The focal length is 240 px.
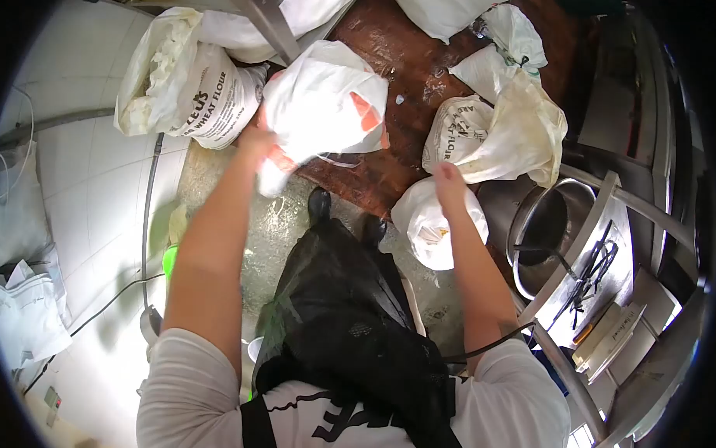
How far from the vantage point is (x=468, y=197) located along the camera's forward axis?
719mm

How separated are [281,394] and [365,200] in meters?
0.843

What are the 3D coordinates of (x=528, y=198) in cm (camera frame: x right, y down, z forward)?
(63.1, -10.0, 71.6)

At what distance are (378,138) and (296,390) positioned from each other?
2.705 feet

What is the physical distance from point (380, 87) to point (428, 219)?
0.401 meters

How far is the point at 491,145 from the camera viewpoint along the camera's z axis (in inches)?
22.55

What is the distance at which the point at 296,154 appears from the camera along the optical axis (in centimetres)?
58.1

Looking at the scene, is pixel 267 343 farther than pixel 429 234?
No

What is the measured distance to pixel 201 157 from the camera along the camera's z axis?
97.9 cm

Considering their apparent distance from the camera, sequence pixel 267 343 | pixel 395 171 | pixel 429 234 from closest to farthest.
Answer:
1. pixel 267 343
2. pixel 429 234
3. pixel 395 171

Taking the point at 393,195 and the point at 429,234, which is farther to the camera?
the point at 393,195

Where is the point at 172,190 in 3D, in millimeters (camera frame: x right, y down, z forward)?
(-963, -187, 964)

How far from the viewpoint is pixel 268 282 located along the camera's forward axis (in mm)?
1300

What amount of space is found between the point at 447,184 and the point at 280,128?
409 millimetres

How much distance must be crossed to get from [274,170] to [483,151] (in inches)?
22.12

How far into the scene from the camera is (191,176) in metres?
1.008

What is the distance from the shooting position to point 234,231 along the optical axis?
295 mm

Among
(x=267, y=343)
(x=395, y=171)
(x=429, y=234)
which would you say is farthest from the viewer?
(x=395, y=171)

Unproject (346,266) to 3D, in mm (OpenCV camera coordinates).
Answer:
(-30, 108, 604)

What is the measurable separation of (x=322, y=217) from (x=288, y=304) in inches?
24.19

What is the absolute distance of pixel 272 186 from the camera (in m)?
0.511

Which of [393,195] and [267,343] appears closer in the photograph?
[267,343]

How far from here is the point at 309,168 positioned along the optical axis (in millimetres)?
952
